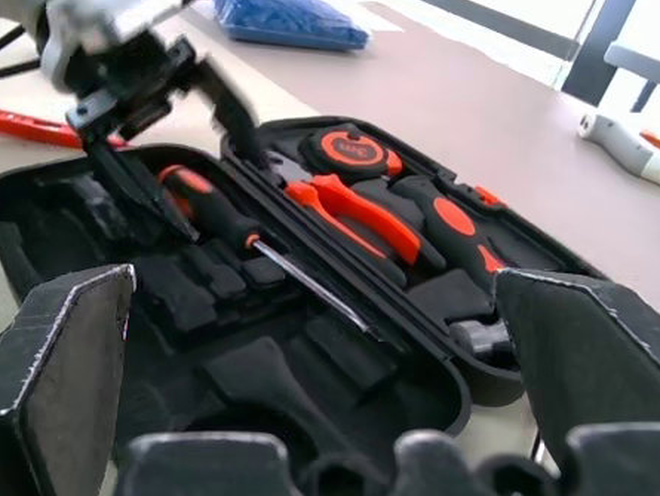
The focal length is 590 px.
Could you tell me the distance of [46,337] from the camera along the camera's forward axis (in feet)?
0.210

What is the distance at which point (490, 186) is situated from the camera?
502 millimetres

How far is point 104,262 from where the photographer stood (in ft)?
0.967

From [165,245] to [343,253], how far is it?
9.5cm

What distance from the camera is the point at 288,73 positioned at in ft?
2.025

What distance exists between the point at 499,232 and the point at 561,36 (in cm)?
62.5

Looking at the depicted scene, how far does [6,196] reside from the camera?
29.7 cm

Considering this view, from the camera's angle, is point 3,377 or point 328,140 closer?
point 3,377

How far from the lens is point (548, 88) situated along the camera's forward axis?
2.629 feet

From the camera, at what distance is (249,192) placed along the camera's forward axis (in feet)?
1.123

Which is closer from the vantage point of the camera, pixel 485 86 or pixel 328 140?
pixel 328 140

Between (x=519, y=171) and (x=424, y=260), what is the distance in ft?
0.814

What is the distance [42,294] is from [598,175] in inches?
22.95

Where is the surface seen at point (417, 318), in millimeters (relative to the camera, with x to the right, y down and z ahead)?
(42, 34, 286)

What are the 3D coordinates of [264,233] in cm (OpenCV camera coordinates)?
(-3.6, -0.8, 32.2)

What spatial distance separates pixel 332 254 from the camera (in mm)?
314

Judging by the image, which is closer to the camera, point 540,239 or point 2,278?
point 2,278
